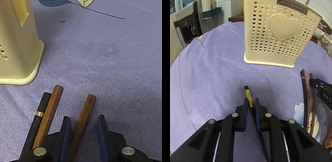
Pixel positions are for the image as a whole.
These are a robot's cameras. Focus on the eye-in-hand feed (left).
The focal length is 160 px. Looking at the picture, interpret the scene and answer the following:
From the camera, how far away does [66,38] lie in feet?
0.620

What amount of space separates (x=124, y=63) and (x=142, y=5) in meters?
0.131

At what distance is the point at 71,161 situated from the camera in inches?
4.40

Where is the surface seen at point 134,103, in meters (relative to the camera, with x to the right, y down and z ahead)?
(0.045, 0.019, 0.134)

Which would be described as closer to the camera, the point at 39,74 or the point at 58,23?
the point at 39,74

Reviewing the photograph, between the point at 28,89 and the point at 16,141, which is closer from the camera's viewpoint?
the point at 16,141

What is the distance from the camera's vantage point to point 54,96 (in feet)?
0.460

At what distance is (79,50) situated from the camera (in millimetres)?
176

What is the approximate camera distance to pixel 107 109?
13.4 cm

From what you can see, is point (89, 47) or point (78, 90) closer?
point (78, 90)

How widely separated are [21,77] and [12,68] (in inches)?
0.60

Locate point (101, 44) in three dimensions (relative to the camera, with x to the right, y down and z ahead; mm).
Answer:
(23, -41, 179)

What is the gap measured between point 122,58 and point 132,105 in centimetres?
5.5

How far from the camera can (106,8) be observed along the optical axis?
223mm

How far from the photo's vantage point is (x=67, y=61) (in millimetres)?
168

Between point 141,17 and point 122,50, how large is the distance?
74 mm

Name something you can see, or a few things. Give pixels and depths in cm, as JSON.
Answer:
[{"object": "black chopstick", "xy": [38, 118], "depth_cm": 13.0}, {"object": "purple flowered cloth", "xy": [138, 48], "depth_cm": 17.0}, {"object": "brown wooden chopstick", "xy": [82, 121], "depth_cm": 12.6}]

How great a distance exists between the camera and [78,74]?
0.518 ft
